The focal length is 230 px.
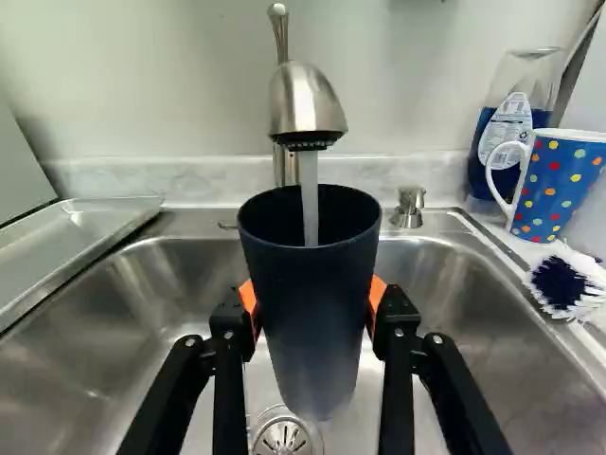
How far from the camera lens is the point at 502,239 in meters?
0.33

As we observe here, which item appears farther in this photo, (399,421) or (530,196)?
(530,196)

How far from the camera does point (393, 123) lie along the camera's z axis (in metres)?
0.40

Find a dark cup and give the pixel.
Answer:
(307, 309)

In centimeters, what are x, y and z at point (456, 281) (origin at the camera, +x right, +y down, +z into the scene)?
(20.1, 6.2, 31.2)

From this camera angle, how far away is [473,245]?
12.36 inches

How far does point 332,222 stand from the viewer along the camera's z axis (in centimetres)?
15.1

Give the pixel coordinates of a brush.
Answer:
[569,284]

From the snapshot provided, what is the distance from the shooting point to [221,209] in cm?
44.7

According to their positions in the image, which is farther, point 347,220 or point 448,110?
point 448,110

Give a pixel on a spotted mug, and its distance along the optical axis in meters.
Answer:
(561, 190), 0.278 meters

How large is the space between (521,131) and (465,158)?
0.09m

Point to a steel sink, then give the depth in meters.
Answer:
[104,333], 0.305 meters

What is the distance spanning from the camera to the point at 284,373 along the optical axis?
0.13m

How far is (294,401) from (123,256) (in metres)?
0.35

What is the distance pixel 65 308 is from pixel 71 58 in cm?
42.4

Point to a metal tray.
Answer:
[80, 246]

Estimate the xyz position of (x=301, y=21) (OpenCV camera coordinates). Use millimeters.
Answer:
(-16, -326, 339)

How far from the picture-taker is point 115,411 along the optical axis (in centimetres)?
27.1

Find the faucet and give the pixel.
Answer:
(305,100)

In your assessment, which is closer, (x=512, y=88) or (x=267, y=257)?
(x=267, y=257)

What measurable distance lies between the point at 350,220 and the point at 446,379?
0.300ft

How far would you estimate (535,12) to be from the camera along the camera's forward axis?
12.30 inches
